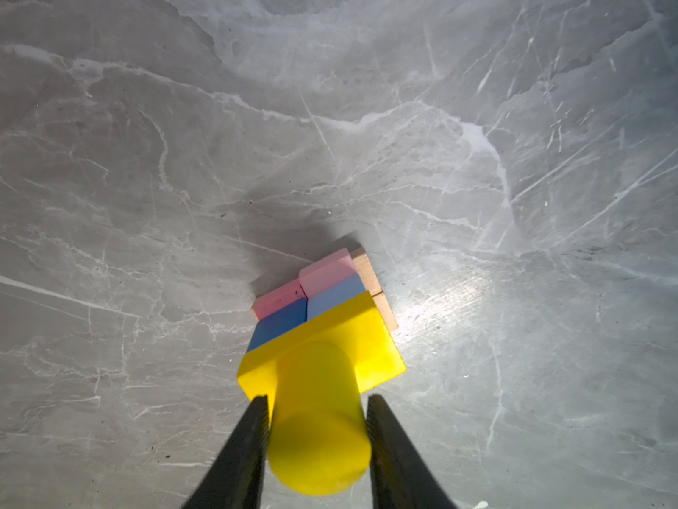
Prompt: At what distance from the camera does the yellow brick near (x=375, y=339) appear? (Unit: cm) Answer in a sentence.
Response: Relative to the camera, the yellow brick near (x=375, y=339) sits at a depth of 10.9cm.

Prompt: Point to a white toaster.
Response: There isn't a white toaster in this view.

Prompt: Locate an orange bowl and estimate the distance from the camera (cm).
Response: I can't spot any orange bowl.

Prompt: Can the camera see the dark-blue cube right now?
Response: Yep

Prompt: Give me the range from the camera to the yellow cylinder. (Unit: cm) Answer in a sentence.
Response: The estimated depth of the yellow cylinder from the camera is 7.7cm.

